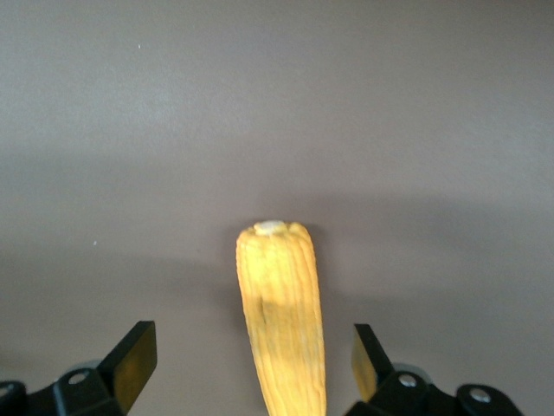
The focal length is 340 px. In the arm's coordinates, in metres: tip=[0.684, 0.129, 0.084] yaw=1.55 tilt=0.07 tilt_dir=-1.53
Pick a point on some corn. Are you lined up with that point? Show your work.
Corn: at (275, 257)
Where the gripper would land: (265, 299)
Gap right in the picture ≈ 0.006 m
Gap up in the picture ≈ 0.026 m
Picture right, in the arm's axes = (cos(yaw), sin(yaw)) = (cos(1.55), sin(1.55)) = (0.021, 1.000)
Picture up, in the arm's axes = (-sin(yaw), cos(yaw)) = (-1.000, 0.021)
Move = gap right * picture right + gap up * picture up = 0.006 * (0.021, 1.000) + 0.026 * (-1.000, 0.021) = (-0.026, 0.007) m
Target = tip + move = (0.684, 0.129) + (-0.026, 0.007) = (0.658, 0.136) m
Length of the move = sqrt((-0.026)^2 + 0.007^2) = 0.027 m
Lined up (within 0.02 m)? 0.027 >= 0.02, so no
